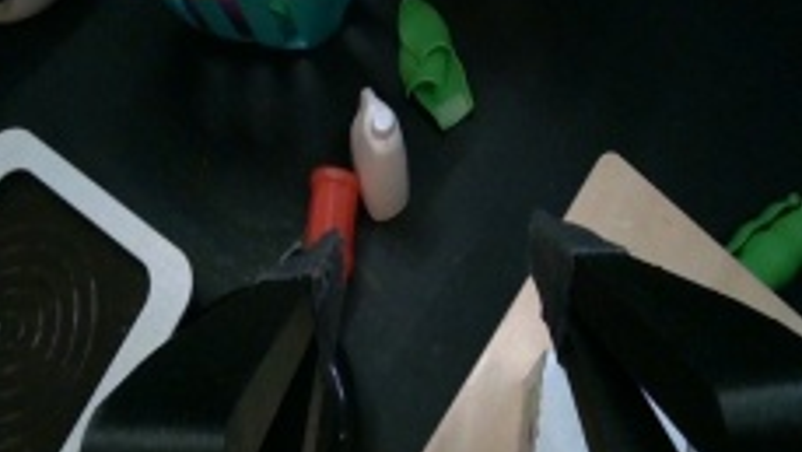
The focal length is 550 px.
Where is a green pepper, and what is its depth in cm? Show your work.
Position in the image: (429, 57)
Endpoints: (400, 70), (452, 50)
Apparent size = sqrt((452 - 400)**2 + (70 - 50)**2) = 56 px
Real size ~ 3.8 cm
Distance = focal length * real size / apparent size = 550 * 3.8 / 56 = 37.3 cm
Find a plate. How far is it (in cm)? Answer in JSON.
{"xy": [625, 208], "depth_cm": 27.8}
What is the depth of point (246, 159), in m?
0.375
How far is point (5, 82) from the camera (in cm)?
40.0
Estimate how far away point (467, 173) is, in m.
0.368
